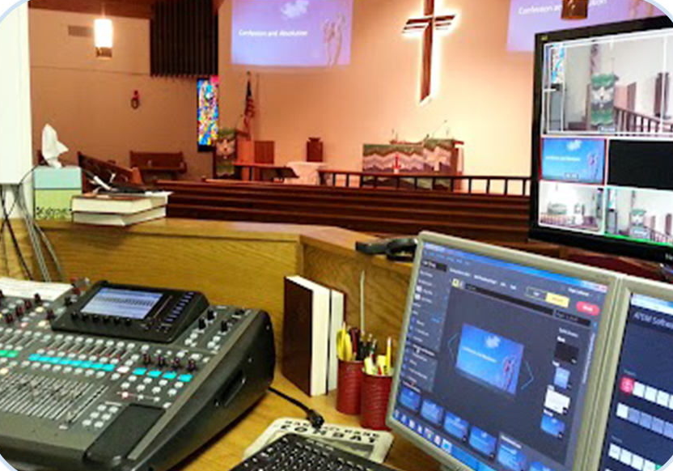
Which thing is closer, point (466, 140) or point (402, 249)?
point (402, 249)

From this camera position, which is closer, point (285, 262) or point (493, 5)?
point (285, 262)

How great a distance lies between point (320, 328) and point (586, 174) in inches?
25.5

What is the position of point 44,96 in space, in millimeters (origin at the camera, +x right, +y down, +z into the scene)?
(-4714, -2236, 11958)

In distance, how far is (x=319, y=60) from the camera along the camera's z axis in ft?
34.3

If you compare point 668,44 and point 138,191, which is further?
point 138,191

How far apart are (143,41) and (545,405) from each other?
12.4 metres

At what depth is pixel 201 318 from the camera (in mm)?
1513

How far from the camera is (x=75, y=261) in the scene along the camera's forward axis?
1.99 meters

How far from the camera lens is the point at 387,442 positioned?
1285mm

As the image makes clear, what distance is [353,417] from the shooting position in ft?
4.79

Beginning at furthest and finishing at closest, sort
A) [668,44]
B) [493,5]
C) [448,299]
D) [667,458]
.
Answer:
[493,5] → [668,44] → [448,299] → [667,458]

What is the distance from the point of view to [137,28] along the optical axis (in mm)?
12282

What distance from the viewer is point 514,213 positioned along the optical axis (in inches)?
218

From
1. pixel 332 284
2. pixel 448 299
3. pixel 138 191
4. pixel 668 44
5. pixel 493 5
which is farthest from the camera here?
pixel 493 5

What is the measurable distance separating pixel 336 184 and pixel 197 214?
5638mm

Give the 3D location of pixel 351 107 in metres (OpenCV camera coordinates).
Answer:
(0.22, -1.87, 10.81)

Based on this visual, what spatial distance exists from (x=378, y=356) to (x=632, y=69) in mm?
760

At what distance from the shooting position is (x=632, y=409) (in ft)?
2.79

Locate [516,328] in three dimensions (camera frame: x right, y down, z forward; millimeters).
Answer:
(247, 127, 1018)

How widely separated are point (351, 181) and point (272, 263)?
895cm

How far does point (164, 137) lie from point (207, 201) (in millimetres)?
7415

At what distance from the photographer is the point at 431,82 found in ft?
33.4
